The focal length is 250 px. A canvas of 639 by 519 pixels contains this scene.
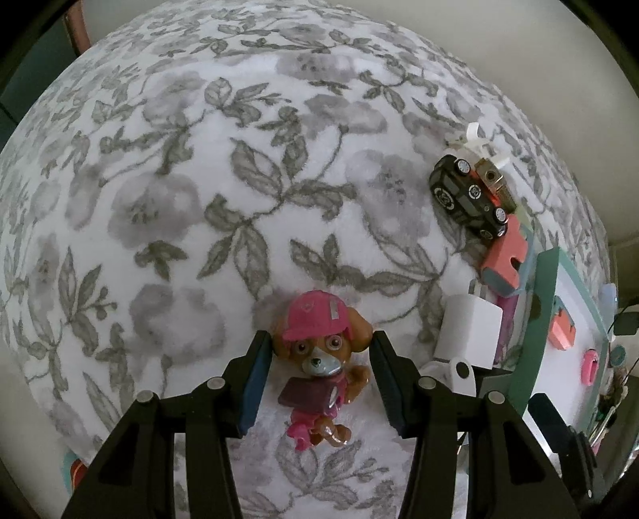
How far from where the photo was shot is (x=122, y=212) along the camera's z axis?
12.6 centimetres

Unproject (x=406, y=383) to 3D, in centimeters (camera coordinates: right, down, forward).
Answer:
(3.2, 4.0, 7.9)

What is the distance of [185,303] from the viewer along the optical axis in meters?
0.125

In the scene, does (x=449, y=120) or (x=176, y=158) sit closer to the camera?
(x=176, y=158)

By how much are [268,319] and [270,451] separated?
0.270ft

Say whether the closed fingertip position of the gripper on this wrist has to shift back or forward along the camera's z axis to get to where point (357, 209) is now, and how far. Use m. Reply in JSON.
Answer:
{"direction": "forward", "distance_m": 0.022}

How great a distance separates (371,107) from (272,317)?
0.617 feet

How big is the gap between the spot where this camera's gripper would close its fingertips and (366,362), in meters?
0.032

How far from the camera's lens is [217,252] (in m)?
0.133

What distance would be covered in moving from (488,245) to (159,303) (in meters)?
0.243

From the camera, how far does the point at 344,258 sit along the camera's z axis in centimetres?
14.5

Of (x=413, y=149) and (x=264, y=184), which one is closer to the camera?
(x=264, y=184)

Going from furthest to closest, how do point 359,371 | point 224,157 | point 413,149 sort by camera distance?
point 413,149 → point 224,157 → point 359,371

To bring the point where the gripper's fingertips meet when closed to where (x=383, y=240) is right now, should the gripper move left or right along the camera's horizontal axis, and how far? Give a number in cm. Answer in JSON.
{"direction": "right", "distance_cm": 4.1}

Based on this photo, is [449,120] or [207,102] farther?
[449,120]

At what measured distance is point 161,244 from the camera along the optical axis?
128 millimetres

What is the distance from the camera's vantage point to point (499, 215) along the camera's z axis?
13.7cm

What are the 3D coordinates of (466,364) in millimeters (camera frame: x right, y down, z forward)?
(79, 48, 108)

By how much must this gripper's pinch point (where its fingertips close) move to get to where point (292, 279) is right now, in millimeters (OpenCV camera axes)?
(-14, -32, 7)

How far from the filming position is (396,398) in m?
0.076

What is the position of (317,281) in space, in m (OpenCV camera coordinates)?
(0.000, 0.004, 0.140)

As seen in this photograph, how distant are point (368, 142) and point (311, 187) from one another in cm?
6.4

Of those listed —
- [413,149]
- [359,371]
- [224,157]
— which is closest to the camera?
[359,371]

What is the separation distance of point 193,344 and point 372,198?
143 millimetres

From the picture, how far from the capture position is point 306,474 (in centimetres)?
11.6

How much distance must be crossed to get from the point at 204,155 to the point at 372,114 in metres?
0.139

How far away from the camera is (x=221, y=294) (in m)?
0.129
